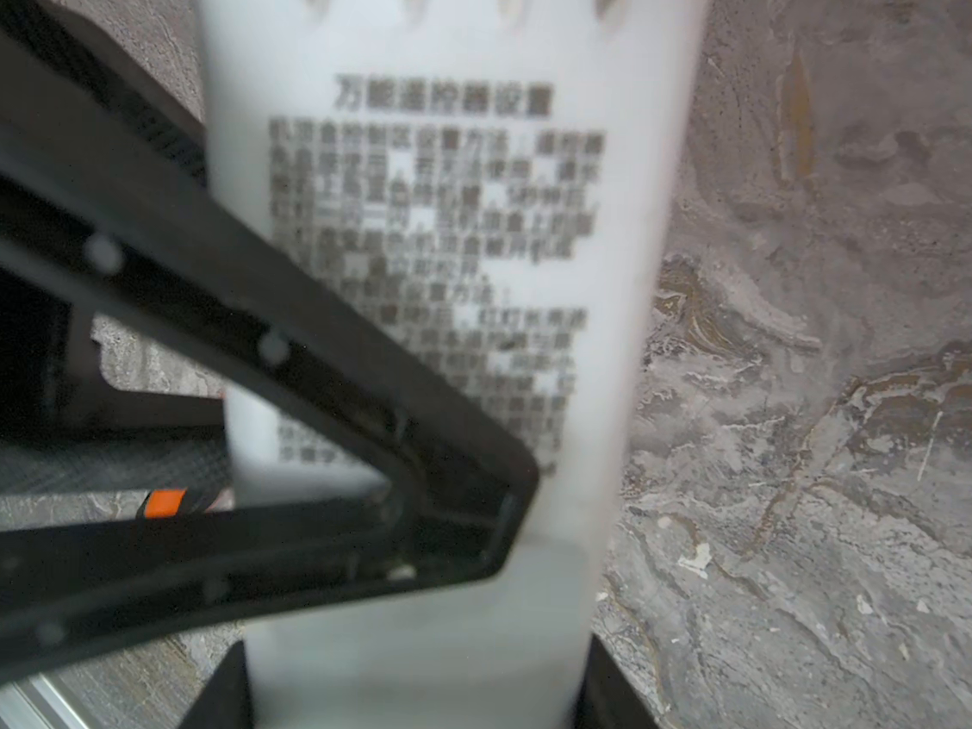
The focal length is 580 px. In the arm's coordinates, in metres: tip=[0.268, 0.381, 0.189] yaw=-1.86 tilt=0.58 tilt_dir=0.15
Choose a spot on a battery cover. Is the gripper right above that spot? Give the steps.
Battery cover: at (420, 619)
Going straight down, the gripper lands at: (397, 670)
Gap right in the picture ~ 0.009 m
Gap up in the picture ~ 0.017 m
Picture right, in the arm's axes = (cos(yaw), sin(yaw)) = (cos(-1.86), sin(-1.86)) = (-0.285, -0.958)
Picture up, in the arm's axes = (-sin(yaw), cos(yaw)) = (0.958, -0.285)
Move = gap right * picture right + gap up * picture up = 0.009 * (-0.285, -0.958) + 0.017 * (0.958, -0.285) = (0.014, -0.013) m
Goal = tip + move = (0.268, 0.381) + (0.014, -0.013) = (0.282, 0.368) m
Length of the move = sqrt(0.014**2 + (-0.013)**2) = 0.019 m
Lined up (within 0.02 m)? 0.019 < 0.02, so yes
